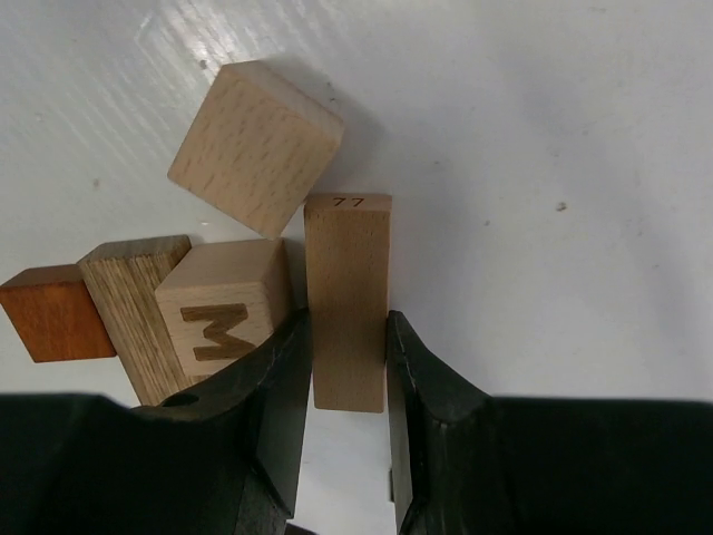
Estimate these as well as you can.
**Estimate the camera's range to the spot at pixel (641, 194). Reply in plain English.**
The spot at pixel (641, 194) lies at roughly 13.1 cm from the camera.

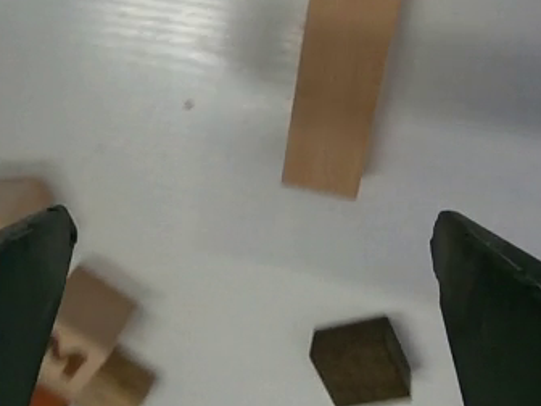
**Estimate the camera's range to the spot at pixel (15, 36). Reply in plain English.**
The spot at pixel (15, 36) lies at roughly 21.1 cm from the camera.

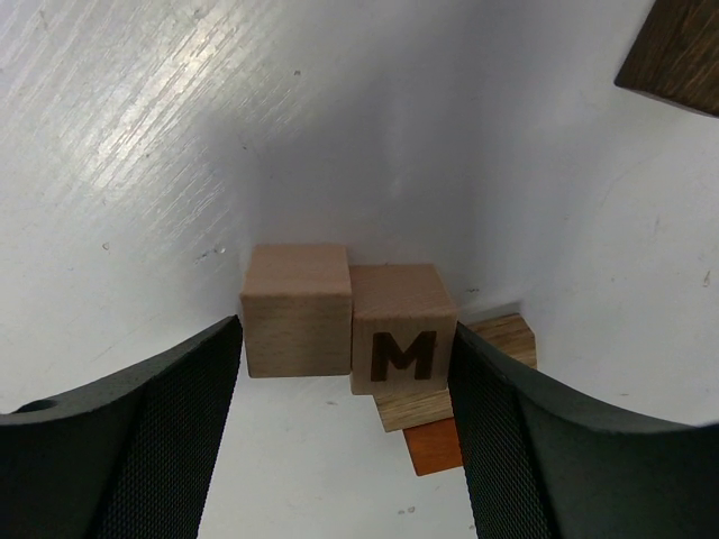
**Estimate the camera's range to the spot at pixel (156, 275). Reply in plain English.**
The spot at pixel (156, 275) lies at roughly 14.3 cm from the camera.

